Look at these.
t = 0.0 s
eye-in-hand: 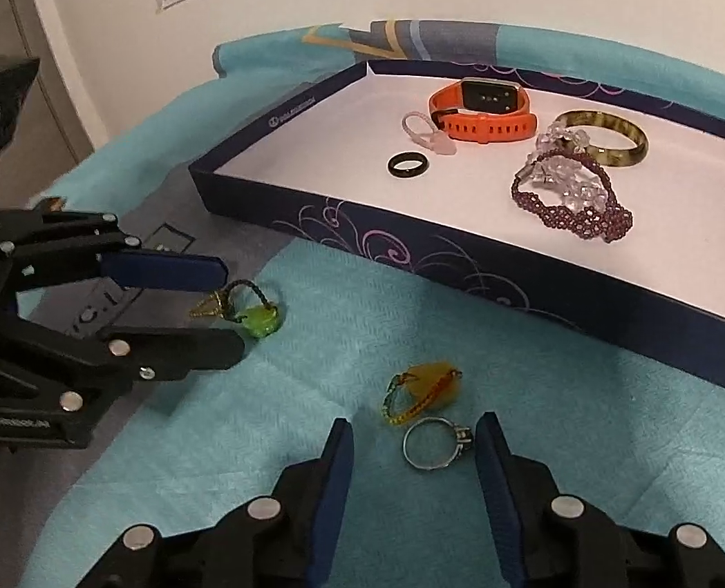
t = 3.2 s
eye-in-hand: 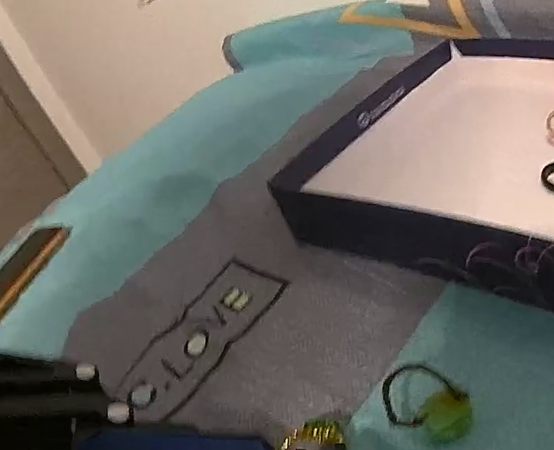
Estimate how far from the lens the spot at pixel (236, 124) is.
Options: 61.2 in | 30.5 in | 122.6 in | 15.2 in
15.2 in
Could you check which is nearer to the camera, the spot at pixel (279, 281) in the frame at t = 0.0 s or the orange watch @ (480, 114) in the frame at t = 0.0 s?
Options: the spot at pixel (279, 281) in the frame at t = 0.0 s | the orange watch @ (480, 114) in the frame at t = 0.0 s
the spot at pixel (279, 281) in the frame at t = 0.0 s
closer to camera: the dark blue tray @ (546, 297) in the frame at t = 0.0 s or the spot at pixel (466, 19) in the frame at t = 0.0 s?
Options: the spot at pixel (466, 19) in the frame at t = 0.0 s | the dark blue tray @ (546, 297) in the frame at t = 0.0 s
the dark blue tray @ (546, 297) in the frame at t = 0.0 s
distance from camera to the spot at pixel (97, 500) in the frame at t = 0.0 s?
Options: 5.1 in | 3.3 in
5.1 in
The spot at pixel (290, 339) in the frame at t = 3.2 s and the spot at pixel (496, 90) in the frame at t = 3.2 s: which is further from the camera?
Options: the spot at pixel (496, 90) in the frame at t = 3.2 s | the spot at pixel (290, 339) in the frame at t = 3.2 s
the spot at pixel (496, 90) in the frame at t = 3.2 s
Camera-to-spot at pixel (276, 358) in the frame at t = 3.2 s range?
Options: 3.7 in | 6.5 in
6.5 in
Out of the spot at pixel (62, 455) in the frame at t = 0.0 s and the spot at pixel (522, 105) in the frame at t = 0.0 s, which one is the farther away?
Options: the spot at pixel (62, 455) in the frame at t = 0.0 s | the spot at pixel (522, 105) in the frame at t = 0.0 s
the spot at pixel (522, 105) in the frame at t = 0.0 s
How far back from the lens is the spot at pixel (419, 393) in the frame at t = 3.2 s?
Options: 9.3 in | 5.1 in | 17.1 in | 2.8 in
5.1 in
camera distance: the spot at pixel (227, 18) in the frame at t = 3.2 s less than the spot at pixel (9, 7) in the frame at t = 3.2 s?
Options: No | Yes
Yes
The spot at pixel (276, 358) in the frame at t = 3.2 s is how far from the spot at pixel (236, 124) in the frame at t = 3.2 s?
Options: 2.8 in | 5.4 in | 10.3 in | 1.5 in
10.3 in
